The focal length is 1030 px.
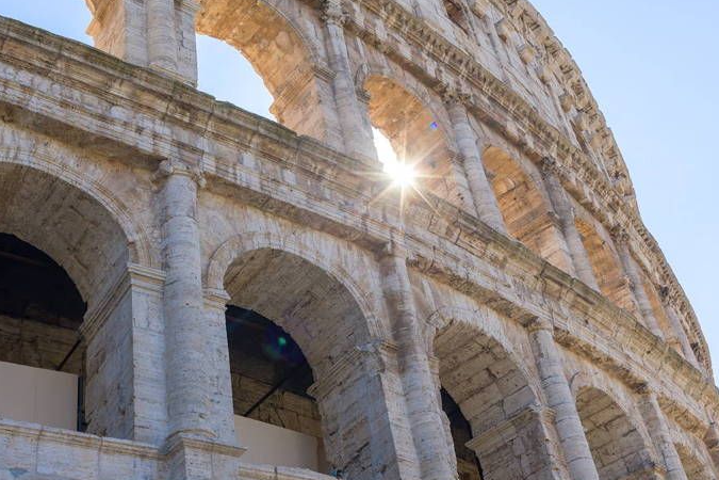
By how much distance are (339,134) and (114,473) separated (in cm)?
666

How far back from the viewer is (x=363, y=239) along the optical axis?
11662mm

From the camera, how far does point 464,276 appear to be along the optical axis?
12.6 meters

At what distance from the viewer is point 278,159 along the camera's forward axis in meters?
11.4

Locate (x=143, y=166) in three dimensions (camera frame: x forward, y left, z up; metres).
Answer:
(10.28, 2.16, 0.73)

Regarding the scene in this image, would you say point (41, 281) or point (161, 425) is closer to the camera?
point (161, 425)

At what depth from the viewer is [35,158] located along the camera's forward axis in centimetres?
962

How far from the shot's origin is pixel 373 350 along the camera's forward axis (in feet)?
35.6

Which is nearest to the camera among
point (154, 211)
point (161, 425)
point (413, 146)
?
point (161, 425)

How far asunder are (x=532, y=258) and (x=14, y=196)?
22.5ft

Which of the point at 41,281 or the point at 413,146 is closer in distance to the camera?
the point at 41,281

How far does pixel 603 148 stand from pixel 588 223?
582 cm

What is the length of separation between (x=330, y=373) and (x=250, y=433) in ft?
3.60

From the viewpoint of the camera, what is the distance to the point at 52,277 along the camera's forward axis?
1251 centimetres

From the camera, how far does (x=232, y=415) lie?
8.98 metres

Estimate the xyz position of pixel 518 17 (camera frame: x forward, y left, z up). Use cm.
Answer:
(2365, -360, 504)

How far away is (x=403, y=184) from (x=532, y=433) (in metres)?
3.35

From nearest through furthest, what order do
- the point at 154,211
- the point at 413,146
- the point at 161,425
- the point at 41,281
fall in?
the point at 161,425, the point at 154,211, the point at 41,281, the point at 413,146

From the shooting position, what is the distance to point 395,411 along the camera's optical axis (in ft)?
34.3

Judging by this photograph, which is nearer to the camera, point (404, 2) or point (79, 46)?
point (79, 46)

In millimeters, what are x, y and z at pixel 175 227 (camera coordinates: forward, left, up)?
(9796, 1753, 117)

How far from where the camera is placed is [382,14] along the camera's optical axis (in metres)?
16.4

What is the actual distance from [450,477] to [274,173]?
3724 millimetres
